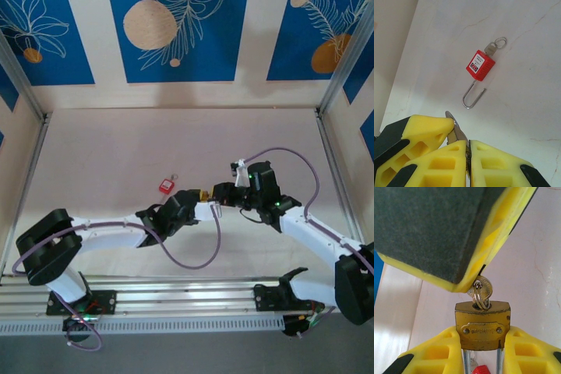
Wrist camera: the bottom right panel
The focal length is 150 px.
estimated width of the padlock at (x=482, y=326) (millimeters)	29
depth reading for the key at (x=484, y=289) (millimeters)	83
